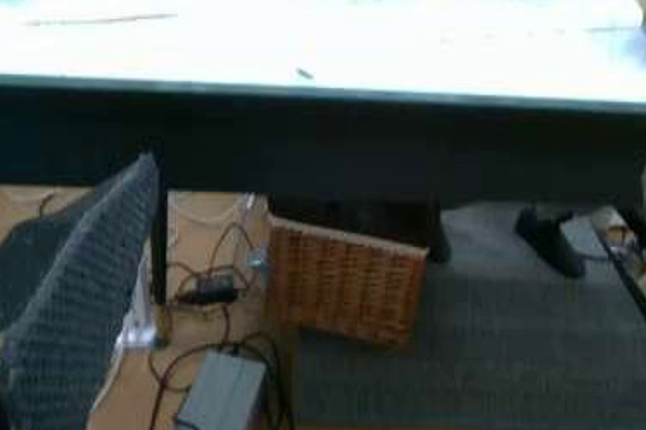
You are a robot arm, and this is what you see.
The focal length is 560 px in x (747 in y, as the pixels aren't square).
Prompt: From end to end, how long is the wicker basket (millimetres)? Answer in a sentence.
Response: That's around 283 millimetres.

Prompt: So how far away from us is the wicker basket in this picture (millimetres)? Answer in a sentence.
Response: It's about 1056 millimetres away.

